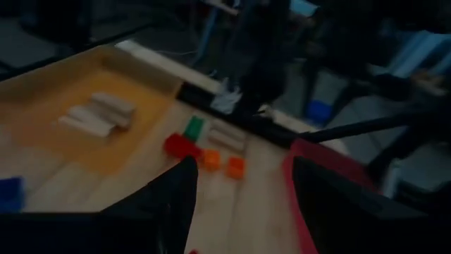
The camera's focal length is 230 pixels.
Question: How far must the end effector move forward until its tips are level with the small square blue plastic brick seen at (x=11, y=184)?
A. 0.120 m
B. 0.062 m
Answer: A

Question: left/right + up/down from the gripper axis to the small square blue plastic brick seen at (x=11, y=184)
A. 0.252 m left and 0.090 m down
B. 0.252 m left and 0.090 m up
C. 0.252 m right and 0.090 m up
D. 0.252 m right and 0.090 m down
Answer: A

